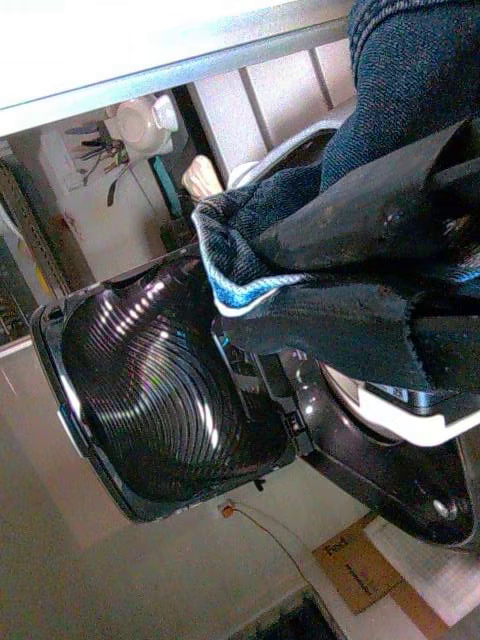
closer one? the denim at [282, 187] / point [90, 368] the denim at [282, 187]
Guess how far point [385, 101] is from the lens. roughly 3.8 inches
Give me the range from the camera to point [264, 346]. roughly 3.2 inches
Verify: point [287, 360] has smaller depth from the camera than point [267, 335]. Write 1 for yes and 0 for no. 0
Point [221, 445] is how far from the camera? roughly 30.5 inches
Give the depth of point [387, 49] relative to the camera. roughly 3.9 inches
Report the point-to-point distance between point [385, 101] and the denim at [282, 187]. roughly 1.3 inches
